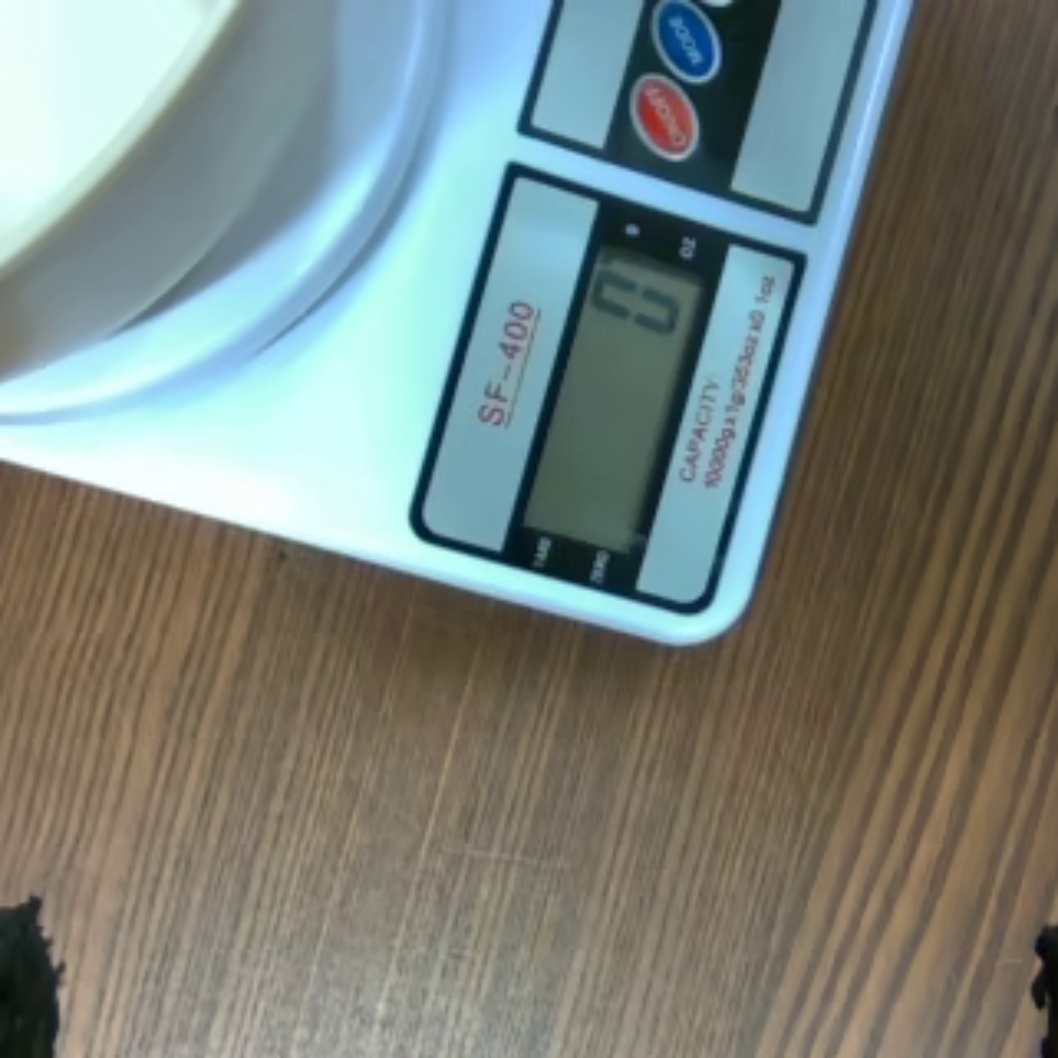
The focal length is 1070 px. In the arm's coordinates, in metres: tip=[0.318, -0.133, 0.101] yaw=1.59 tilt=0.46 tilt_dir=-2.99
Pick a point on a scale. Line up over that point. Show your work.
Scale: pixel (466, 377)
Going straight down, the gripper lands at: (610, 771)
Error right in the picture: about -0.025 m
Error up in the picture: about 0.071 m
Picture right, in the arm's axes = (cos(yaw), sin(yaw)) = (cos(1.59), sin(1.59)) = (-0.019, 1.000)
Picture up, in the arm's axes = (-sin(yaw), cos(yaw)) = (-1.000, -0.019)
Move = error right * picture right + error up * picture up = -0.025 * (-0.019, 1.000) + 0.071 * (-1.000, -0.019) = (-0.071, -0.026) m
Goal = tip + move = (0.318, -0.133) + (-0.071, -0.026) = (0.247, -0.159) m
Length of the move = sqrt((-0.071)^2 + (-0.026)^2) = 0.076 m
Already lined up (within 0.02 m)? 0.076 >= 0.02, so no
